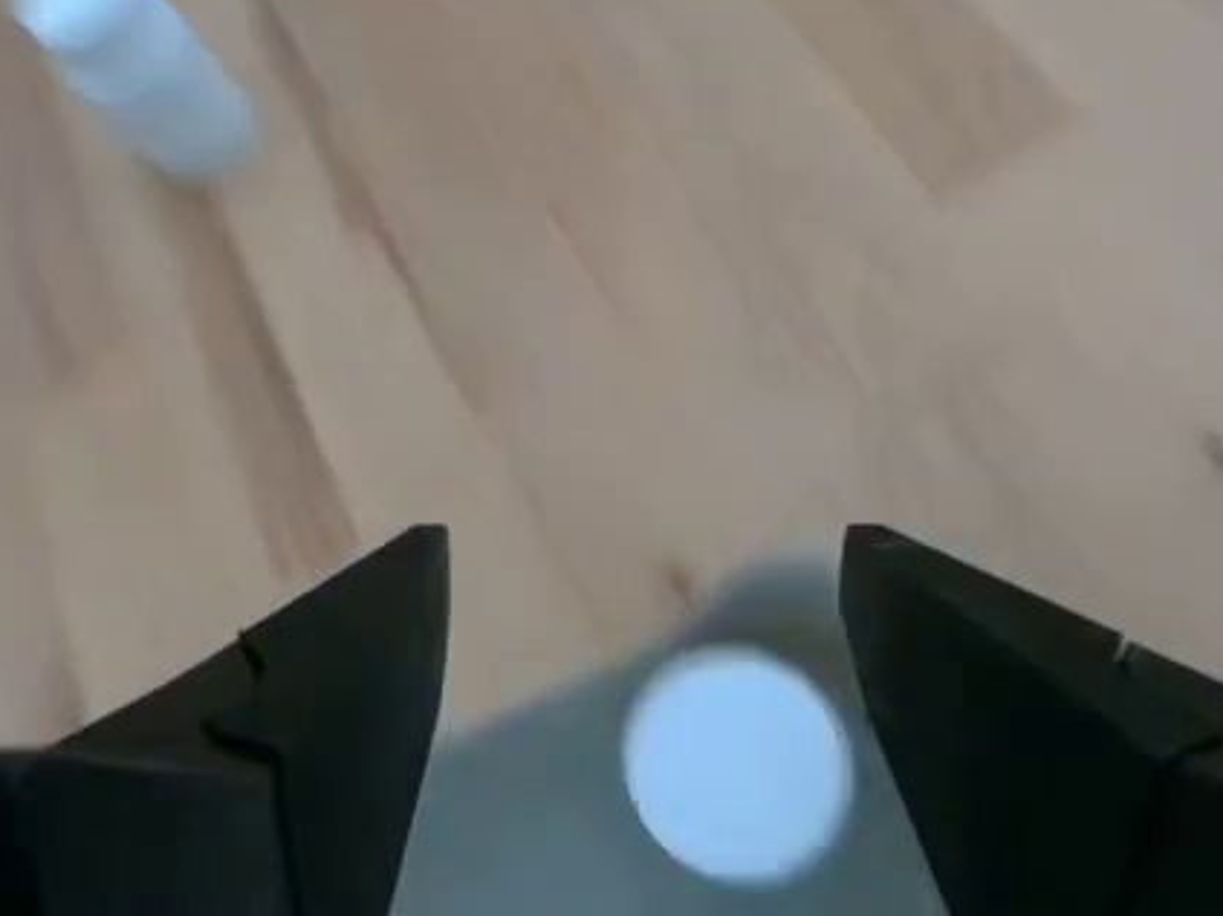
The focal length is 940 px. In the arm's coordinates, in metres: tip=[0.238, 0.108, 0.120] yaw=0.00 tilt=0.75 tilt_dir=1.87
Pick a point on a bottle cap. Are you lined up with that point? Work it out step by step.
Bottle cap: pixel (735, 755)
Where the gripper would land, going straight down: (736, 653)
Error right in the picture: about 0.004 m
Error up in the picture: about -0.022 m
Picture right, in the arm's axes = (cos(yaw), sin(yaw)) = (cos(0.00), sin(0.00)) = (1.000, 0.000)
Picture up, in the arm's axes = (-sin(yaw), cos(yaw)) = (0.000, 1.000)
Move = error right * picture right + error up * picture up = 0.004 * (1.000, 0.000) + (-0.022) * (0.000, 1.000) = (0.004, -0.022) m
New position = tip + move = (0.238, 0.108) + (0.004, -0.022) = (0.242, 0.086) m
Distance to move = sqrt(0.004^2 + (-0.022)^2) = 0.022 m
Lined up (within 0.02 m)? 0.022 >= 0.02, so no
